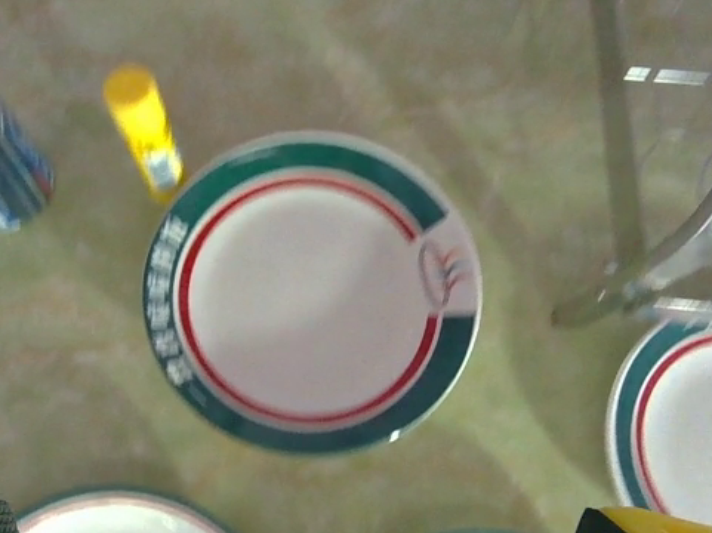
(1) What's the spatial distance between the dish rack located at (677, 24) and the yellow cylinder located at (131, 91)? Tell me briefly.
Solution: Looks like 39.7 centimetres.
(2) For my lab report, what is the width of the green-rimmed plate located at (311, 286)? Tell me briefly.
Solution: Approximately 19.9 centimetres.
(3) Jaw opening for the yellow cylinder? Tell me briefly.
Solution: About 2.4 centimetres across.
